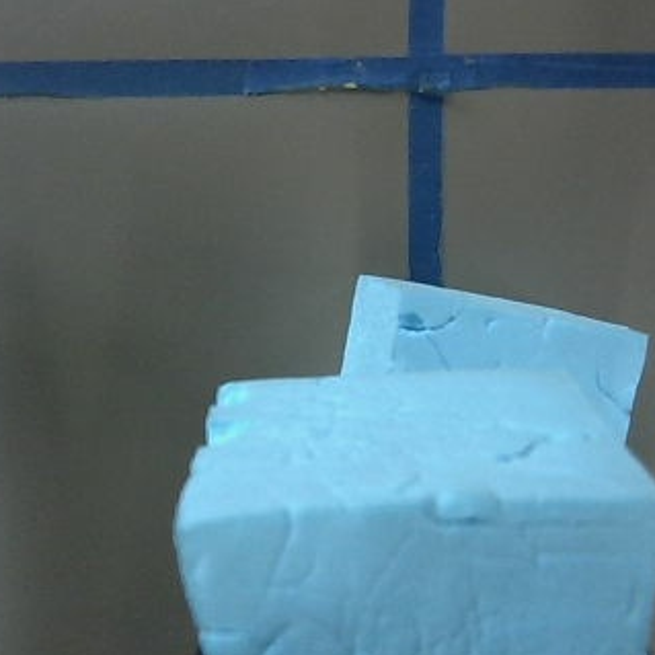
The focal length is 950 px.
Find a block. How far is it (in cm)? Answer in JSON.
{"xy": [407, 327], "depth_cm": 21.3}
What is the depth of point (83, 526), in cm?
26.9
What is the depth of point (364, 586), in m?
0.12
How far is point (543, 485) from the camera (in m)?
0.12
